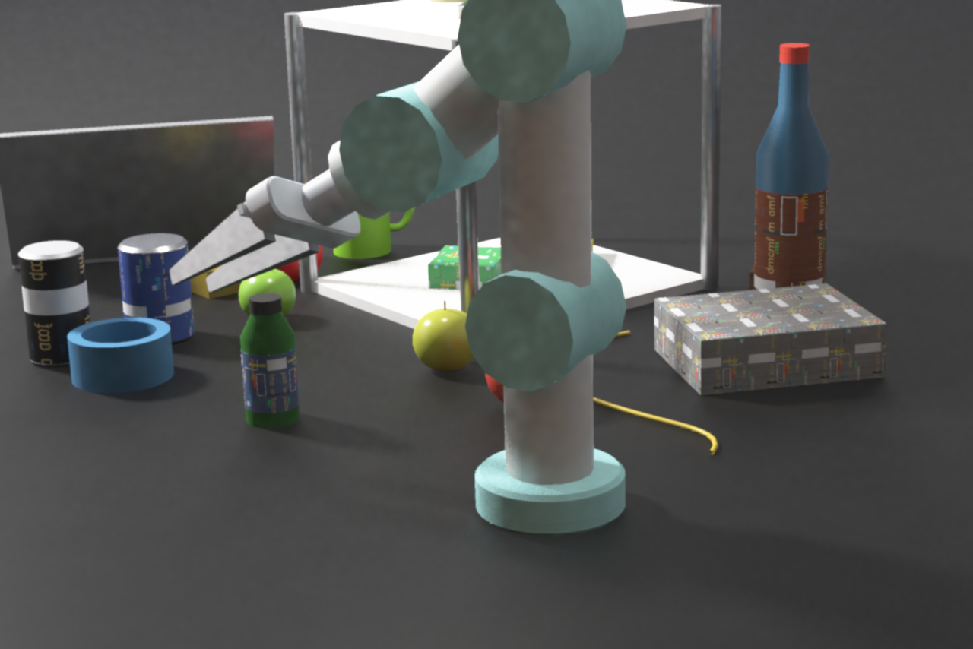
**Question:** In this picture, how far from the camera is the can located at (155, 282)?
(A) 0.20 m (B) 1.91 m (C) 0.42 m (D) 0.90 m
**Answer:** (B)

**Question:** Where along the depth axis is pixel (275, 321), counting from the camera?
(A) 1.05 m (B) 1.66 m (C) 2.63 m (D) 4.15 m
**Answer:** (B)

**Question:** How far back from the lens is the bottle located at (791, 185)?
(A) 3.93 m (B) 5.68 m (C) 1.88 m (D) 2.72 m
**Answer:** (C)

**Question:** Which is farther away in this picture, the laptop located at (129, 182) or pixel (483, 199)?
(A) pixel (483, 199) (B) the laptop located at (129, 182)
**Answer:** (A)

